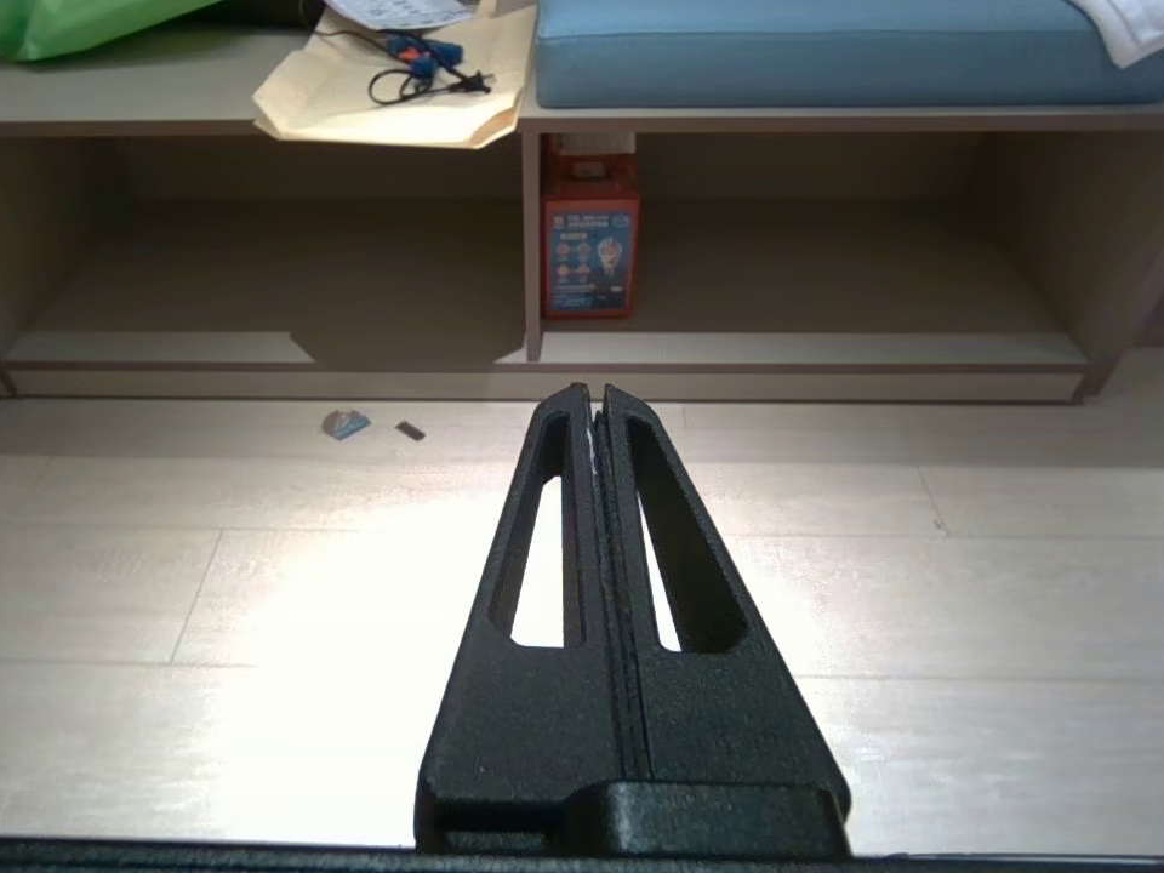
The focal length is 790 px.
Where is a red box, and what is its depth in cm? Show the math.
Location: (588, 183)
Edges: (588, 317), (593, 157)
Size in pixels = sqrt((593 - 588)^2 + (317 - 157)^2) = 160 px
Physical size: about 22.7 cm
Depth = focal length * physical size / size in pixels = 790 * 22.7 / 160 = 112.1 cm
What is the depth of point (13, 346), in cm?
117.3
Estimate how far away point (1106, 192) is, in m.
1.07
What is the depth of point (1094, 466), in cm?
106.6
